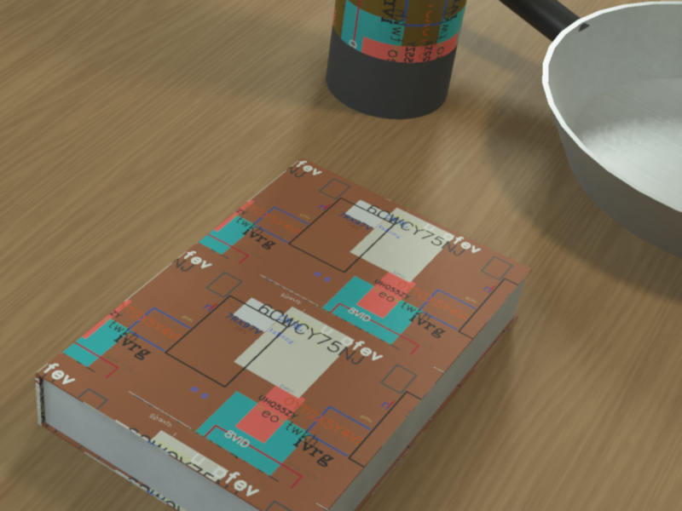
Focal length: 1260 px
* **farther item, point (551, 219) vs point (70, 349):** point (551, 219)
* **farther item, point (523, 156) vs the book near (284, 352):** point (523, 156)
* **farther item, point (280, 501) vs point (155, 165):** point (155, 165)
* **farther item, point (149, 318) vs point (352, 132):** point (352, 132)
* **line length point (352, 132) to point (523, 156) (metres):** 0.101
